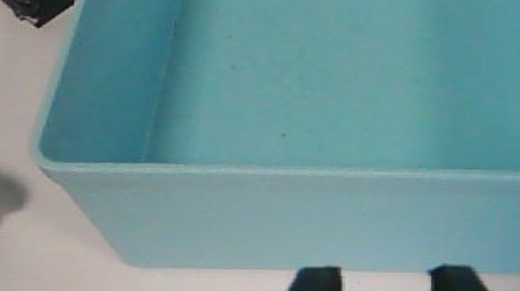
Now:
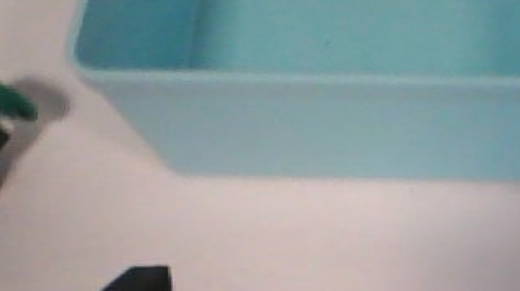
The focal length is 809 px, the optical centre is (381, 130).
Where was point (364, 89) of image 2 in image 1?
[311, 187]
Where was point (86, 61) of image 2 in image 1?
[48, 154]
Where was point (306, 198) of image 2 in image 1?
[258, 287]
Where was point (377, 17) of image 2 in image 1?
[331, 111]
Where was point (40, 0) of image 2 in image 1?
[4, 92]
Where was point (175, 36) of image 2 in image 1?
[135, 129]
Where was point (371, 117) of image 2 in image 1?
[318, 212]
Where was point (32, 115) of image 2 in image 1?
out of view
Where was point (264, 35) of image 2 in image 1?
[222, 127]
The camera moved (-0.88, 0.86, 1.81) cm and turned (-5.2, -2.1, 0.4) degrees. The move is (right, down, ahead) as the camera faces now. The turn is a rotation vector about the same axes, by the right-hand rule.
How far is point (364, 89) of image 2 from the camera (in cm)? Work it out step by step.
In image 1: (311, 187)
Lens distortion: small
With the camera's turn undone = (311, 187) rotated by (5.2, 2.1, -0.4) degrees = (341, 114)
Shift in y = 114 - 89 = 25 px
Pixels from centre = 114 - 130 = -16 px
Depth = (focal length * move down - pixels from centre * move ahead) / shift = (809 * 0.86 - (-16) * 1.81) / 25 = (695.74 - (-28.96)) / 25 = 724.7 / 25 = 29.0 cm
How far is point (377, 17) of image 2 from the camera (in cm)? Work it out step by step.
In image 1: (331, 111)
Lens distortion: small
With the camera's turn undone = (331, 111) rotated by (5.2, 2.1, -0.4) degrees = (360, 38)
Shift in y = 38 - 17 = 21 px
Pixels from centre = 38 - 130 = -92 px
Depth = (focal length * move down - pixels from centre * move ahead) / shift = (809 * 0.86 - (-92) * 1.81) / 21 = (695.74 - (-166.52)) / 21 = 862.26 / 21 = 41.1 cm
